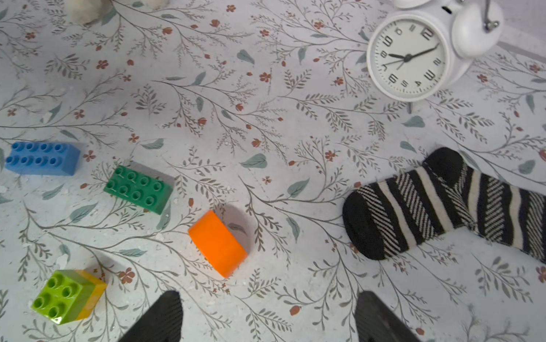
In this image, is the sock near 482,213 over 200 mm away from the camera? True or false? true
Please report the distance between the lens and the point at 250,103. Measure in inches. about 13.4 in
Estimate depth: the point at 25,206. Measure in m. about 0.276 m
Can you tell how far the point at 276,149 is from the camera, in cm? about 31.8 cm
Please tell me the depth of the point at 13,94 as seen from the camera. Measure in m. about 0.325 m
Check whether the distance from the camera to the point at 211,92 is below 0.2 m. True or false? false
